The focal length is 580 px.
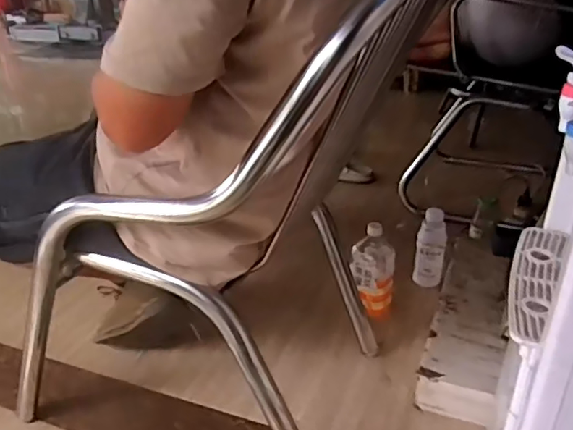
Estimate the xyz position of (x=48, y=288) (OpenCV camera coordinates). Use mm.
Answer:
(-358, 110, 836)

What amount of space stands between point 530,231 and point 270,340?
699 mm

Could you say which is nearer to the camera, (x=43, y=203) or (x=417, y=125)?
(x=43, y=203)

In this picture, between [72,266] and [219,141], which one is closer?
[219,141]

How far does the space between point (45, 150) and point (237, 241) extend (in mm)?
324

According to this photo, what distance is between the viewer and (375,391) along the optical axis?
1.09 metres

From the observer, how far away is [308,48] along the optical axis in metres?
0.59

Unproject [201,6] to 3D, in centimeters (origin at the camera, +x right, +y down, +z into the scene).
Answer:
(-7.9, -18.9, 53.4)

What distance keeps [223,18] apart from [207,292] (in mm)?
392

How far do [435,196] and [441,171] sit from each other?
8.3 centimetres

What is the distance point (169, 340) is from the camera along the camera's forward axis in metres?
1.29

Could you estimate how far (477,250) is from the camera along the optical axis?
1.30 metres

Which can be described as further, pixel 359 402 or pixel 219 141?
pixel 359 402

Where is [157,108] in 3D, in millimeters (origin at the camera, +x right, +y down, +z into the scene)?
(-140, -113, 618)

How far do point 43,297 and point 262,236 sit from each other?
0.36 metres

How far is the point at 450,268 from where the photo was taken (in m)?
1.26

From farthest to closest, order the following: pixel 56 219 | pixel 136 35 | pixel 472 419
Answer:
1. pixel 472 419
2. pixel 56 219
3. pixel 136 35

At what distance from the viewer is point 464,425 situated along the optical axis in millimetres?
1000

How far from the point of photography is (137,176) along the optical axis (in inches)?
29.03

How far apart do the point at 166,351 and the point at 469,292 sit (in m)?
0.67

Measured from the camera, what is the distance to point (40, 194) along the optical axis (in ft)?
2.60

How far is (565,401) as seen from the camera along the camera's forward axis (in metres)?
0.50

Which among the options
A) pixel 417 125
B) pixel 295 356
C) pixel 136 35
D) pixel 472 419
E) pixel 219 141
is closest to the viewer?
pixel 136 35
